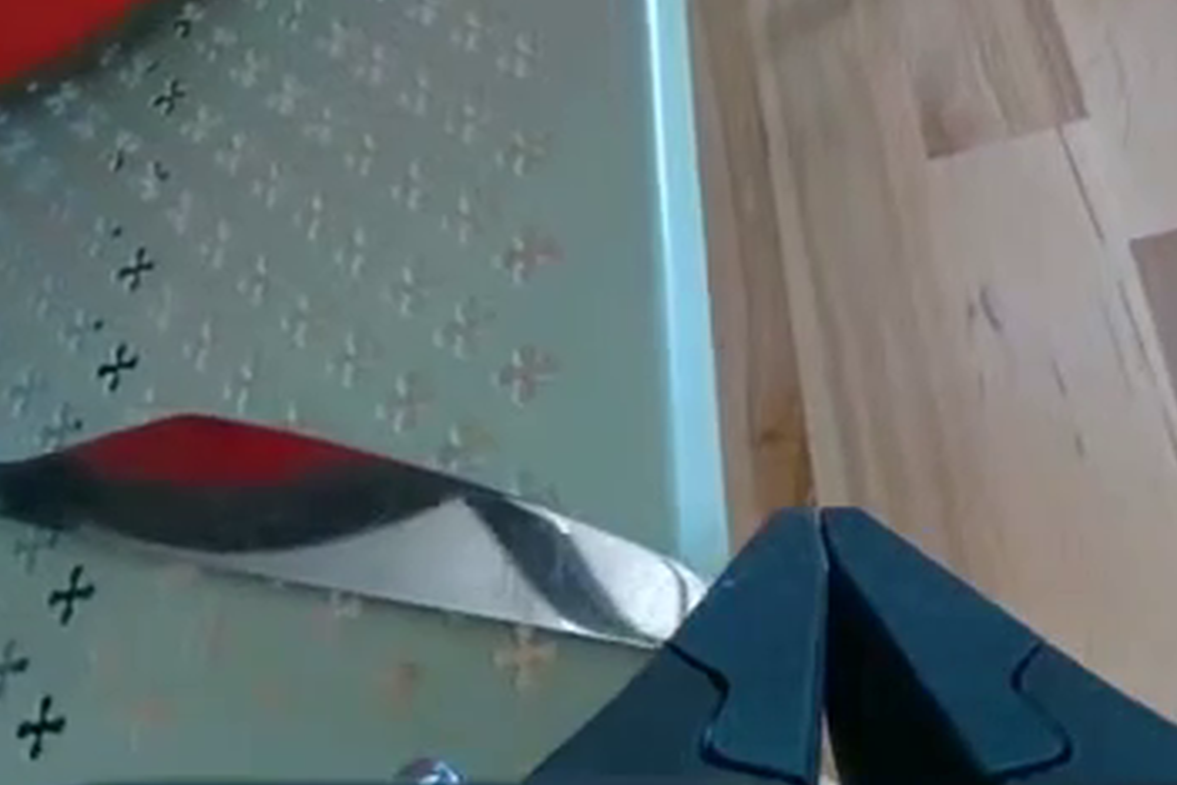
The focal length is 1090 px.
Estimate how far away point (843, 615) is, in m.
0.086
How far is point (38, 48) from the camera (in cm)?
16.5
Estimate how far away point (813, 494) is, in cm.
27.1
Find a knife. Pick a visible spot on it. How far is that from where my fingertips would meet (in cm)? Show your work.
Where the fingertips would meet: pixel (834, 544), depth ≈ 10.9 cm
Knife: pixel (249, 498), depth ≈ 12.9 cm
Ahead = object depth − fingertip depth = 12.9 − 10.9 = 2.0 cm
Right of the fingertips ≈ -6.7 cm
Down from the fingertips ≈ -0.2 cm
Total distance = √(ahead² + right² + down²) = √(2.0² + (-6.7)² + (-0.2)²) = 7.0 cm
